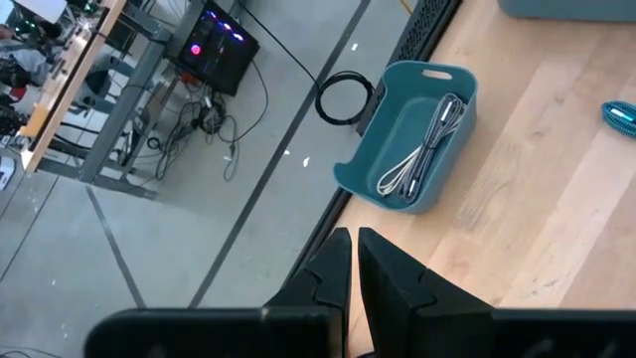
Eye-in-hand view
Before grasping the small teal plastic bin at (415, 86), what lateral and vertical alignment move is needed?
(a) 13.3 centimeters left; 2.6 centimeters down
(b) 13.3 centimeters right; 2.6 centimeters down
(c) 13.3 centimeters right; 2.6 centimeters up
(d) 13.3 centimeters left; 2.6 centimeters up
(c) 13.3 centimeters right; 2.6 centimeters up

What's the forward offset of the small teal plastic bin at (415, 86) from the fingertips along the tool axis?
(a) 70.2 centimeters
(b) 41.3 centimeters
(b) 41.3 centimeters

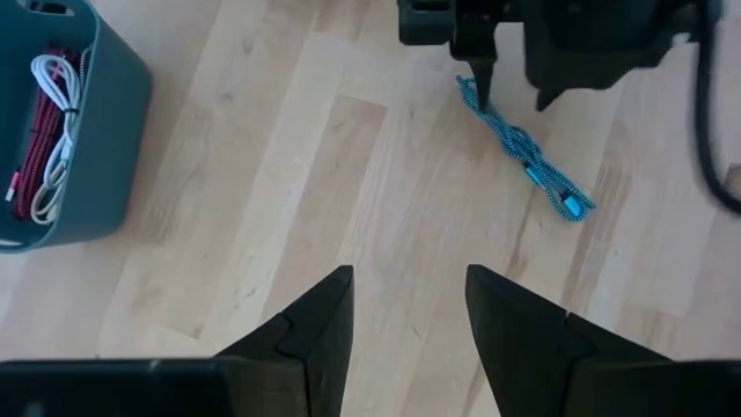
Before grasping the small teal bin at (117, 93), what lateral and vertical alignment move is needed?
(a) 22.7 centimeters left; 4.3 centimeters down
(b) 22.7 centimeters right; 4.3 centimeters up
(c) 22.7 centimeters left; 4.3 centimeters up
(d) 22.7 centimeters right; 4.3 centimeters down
(c) 22.7 centimeters left; 4.3 centimeters up

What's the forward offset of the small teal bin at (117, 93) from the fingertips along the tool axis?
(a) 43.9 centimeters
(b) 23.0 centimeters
(b) 23.0 centimeters

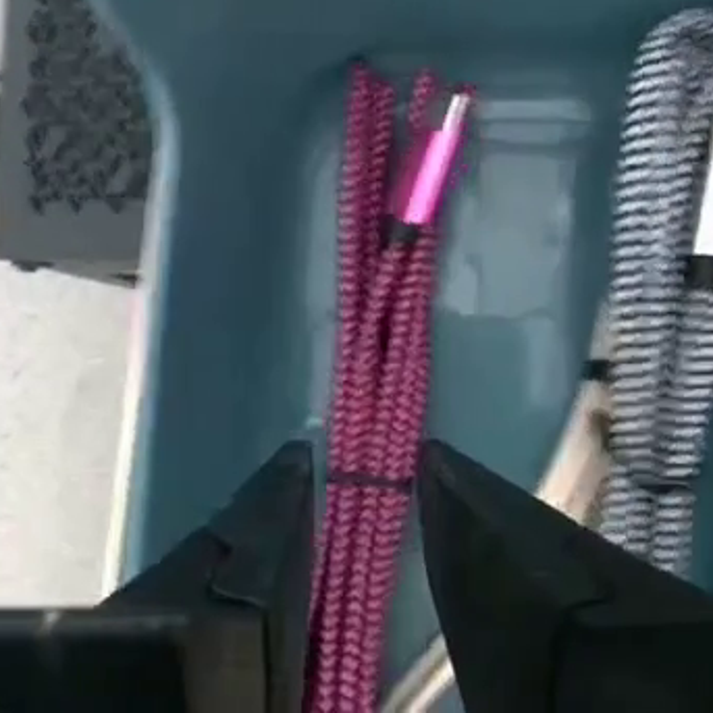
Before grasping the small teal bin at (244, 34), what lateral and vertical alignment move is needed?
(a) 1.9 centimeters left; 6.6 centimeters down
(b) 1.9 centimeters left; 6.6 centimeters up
(b) 1.9 centimeters left; 6.6 centimeters up

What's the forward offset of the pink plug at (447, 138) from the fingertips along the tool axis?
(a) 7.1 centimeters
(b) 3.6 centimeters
(b) 3.6 centimeters

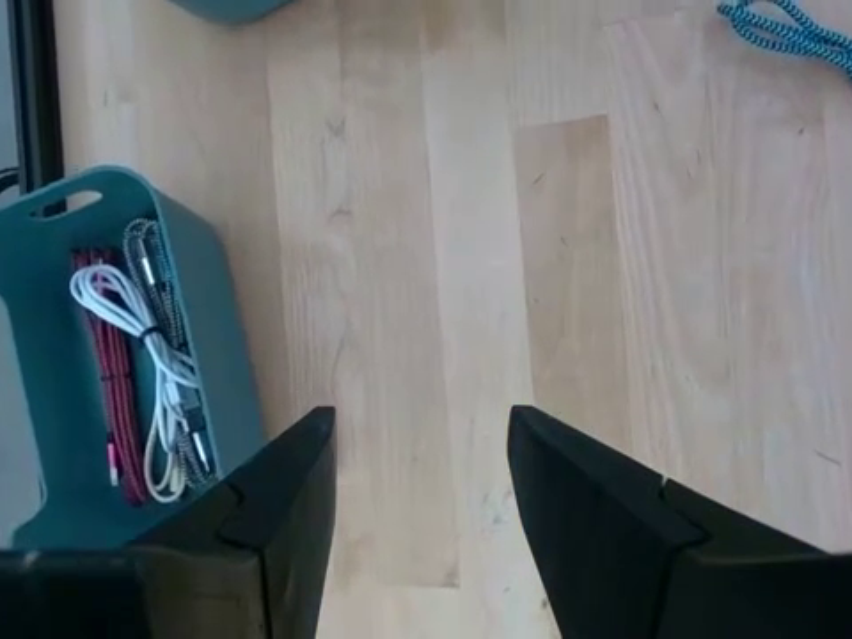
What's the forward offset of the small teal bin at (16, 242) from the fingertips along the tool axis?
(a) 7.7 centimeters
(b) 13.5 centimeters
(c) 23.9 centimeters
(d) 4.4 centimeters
(c) 23.9 centimeters

